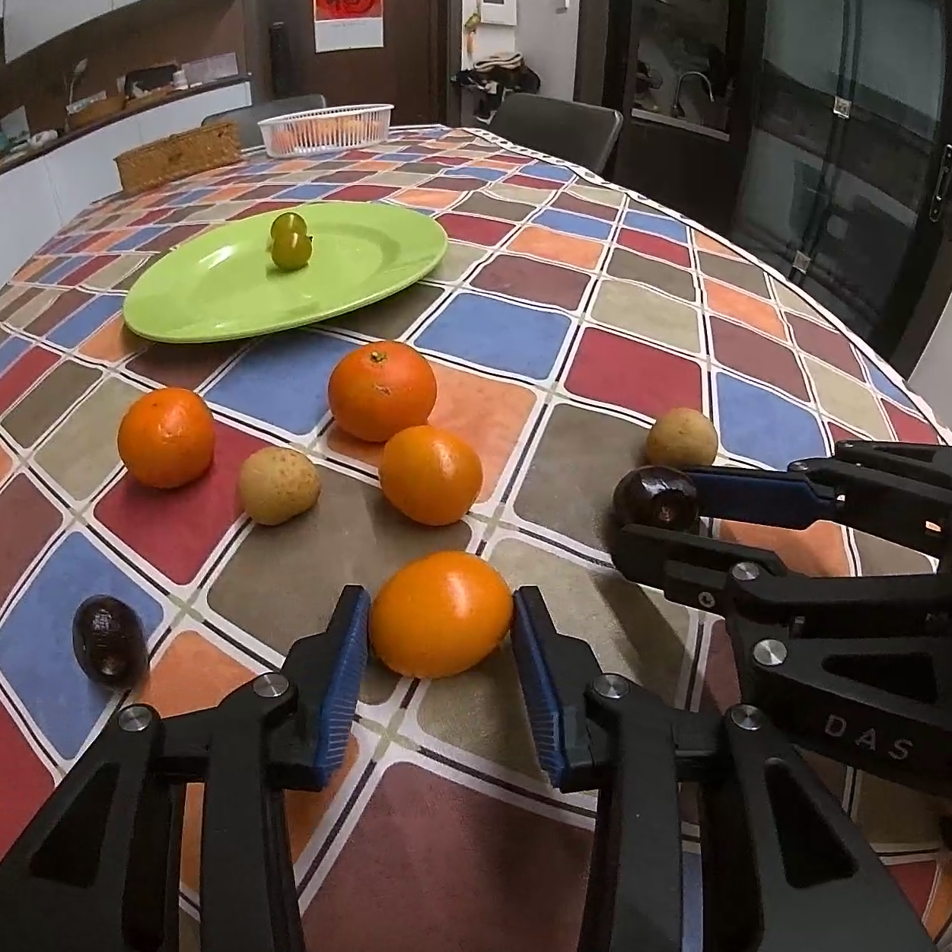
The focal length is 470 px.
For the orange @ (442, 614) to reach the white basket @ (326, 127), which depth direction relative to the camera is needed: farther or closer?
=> farther
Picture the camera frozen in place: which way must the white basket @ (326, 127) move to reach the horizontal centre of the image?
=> right
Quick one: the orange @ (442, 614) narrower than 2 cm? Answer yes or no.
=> no
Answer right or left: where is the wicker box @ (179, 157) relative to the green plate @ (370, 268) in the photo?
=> left
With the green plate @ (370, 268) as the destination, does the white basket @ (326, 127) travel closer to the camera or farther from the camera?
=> closer
